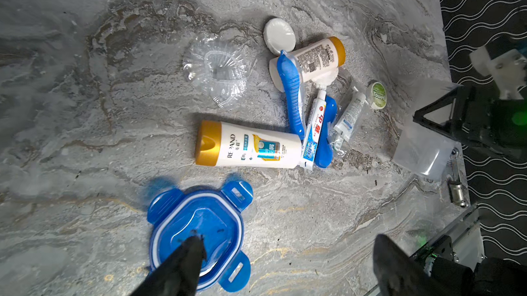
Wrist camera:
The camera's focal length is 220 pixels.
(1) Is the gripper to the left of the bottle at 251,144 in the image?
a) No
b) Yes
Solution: a) No
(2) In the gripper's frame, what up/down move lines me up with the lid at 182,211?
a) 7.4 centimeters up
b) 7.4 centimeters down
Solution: b) 7.4 centimeters down
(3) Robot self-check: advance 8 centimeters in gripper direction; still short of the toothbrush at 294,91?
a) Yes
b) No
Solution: a) Yes
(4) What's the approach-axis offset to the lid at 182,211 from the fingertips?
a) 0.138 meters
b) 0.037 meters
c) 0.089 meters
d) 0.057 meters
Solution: c) 0.089 meters
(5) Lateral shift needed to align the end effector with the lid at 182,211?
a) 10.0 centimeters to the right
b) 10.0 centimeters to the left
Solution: b) 10.0 centimeters to the left
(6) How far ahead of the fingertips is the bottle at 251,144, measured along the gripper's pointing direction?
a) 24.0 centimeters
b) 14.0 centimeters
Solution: b) 14.0 centimeters
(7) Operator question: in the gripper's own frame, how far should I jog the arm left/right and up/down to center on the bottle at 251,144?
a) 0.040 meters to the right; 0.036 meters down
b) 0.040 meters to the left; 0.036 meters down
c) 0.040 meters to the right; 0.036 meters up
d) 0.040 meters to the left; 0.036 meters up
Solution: b) 0.040 meters to the left; 0.036 meters down
